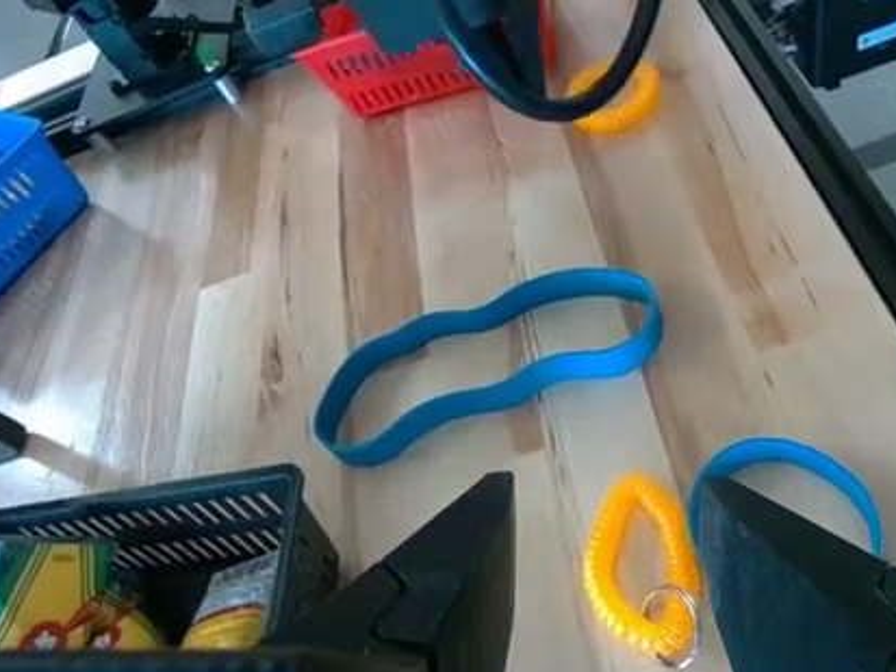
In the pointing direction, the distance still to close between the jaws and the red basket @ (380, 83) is 34.8 centimeters.
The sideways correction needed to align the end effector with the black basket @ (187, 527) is 14.3 centimeters left.
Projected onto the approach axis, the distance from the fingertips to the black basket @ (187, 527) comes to 13.2 centimeters.
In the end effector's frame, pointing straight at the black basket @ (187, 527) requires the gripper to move down.
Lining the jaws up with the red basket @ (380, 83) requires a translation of 10.6 centimeters left and 8.8 centimeters up.
